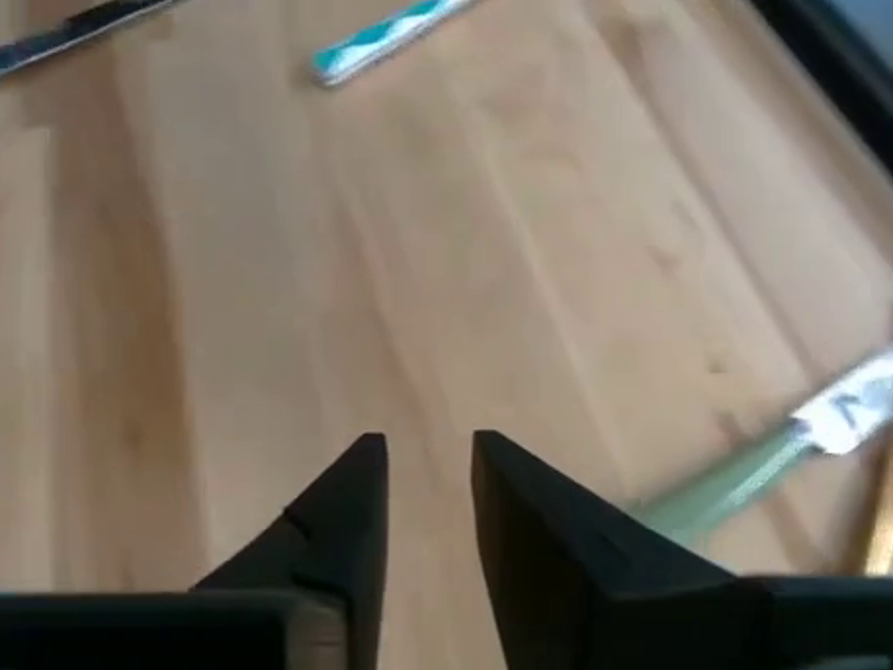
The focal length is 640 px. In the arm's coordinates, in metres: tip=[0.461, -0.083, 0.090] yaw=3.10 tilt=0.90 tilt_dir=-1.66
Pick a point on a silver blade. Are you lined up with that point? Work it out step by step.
Silver blade: pixel (856, 405)
Going straight down, the gripper lands at: (385, 573)
Gap right in the picture ≈ 0.173 m
Gap up in the picture ≈ 0.060 m
Picture right, in the arm's axes = (cos(yaw), sin(yaw)) = (cos(3.10), sin(3.10)) = (-0.999, 0.042)
Picture up, in the arm's axes = (-sin(yaw), cos(yaw)) = (-0.042, -0.999)
Move = gap right × picture right + gap up × picture up = 0.173 × (-0.999, 0.042) + 0.060 × (-0.042, -0.999) = (-0.175, -0.053) m
Goal = tip + move = (0.461, -0.083) + (-0.175, -0.053) = (0.286, -0.136) m
Distance to move = √((-0.175)² + (-0.053)²) = 0.183 m
Lined up (within 0.02 m)? 0.183 ≥ 0.02, so no
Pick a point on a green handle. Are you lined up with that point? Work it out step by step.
Green handle: pixel (686, 512)
Going straight down, the gripper lands at: (385, 573)
Gap right in the picture ≈ 0.094 m
Gap up in the picture ≈ 0.018 m
Picture right, in the arm's axes = (cos(yaw), sin(yaw)) = (cos(3.10), sin(3.10)) = (-0.999, 0.042)
Picture up, in the arm's axes = (-sin(yaw), cos(yaw)) = (-0.042, -0.999)
Move = gap right × picture right + gap up × picture up = 0.094 × (-0.999, 0.042) + 0.018 × (-0.042, -0.999) = (-0.095, -0.014) m
Goal = tip + move = (0.461, -0.083) + (-0.095, -0.014) = (0.366, -0.097) m
Distance to move = √((-0.095)² + (-0.014)²) = 0.096 m
Lined up (within 0.02 m)? 0.096 ≥ 0.02, so no
